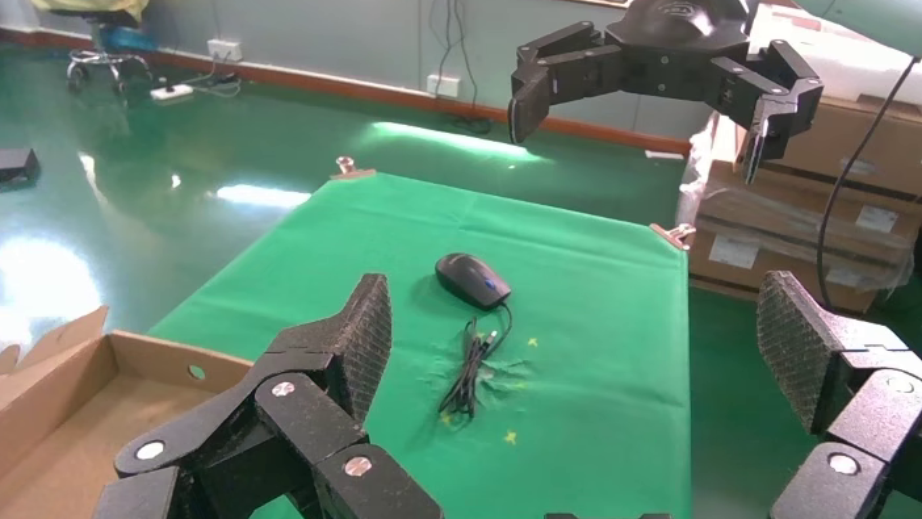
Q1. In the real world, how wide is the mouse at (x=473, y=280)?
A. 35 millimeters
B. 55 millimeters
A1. B

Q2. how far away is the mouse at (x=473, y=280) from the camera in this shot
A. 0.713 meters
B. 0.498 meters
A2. A

